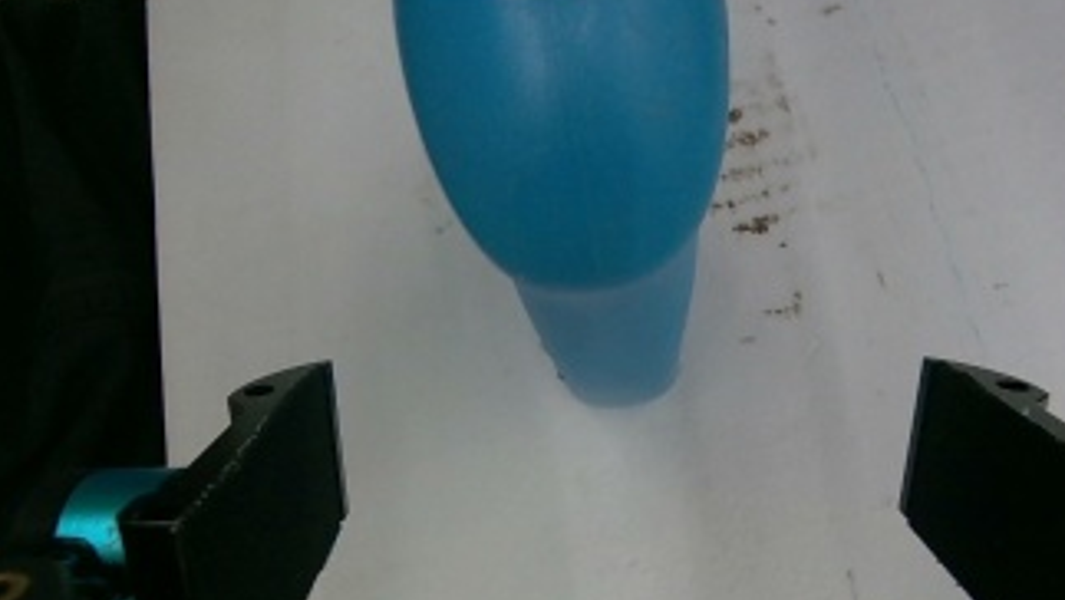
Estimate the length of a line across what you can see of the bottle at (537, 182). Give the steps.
True size ~ 4.3 cm
Edges: (440, 182), (713, 182)
Size in pixels = 713 - 440 = 273 px
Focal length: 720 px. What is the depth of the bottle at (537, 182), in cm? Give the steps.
Depth = focal length * true size / size in pixels = 720 * 4.3 / 273 = 11.3 cm
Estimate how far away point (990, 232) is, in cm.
25.2
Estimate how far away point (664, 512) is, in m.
0.25
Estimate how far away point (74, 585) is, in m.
0.06
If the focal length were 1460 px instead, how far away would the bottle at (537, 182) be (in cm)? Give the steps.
Depth = focal length * true size / size in pixels = 1460 * 4.3 / 273 = 23.0 cm
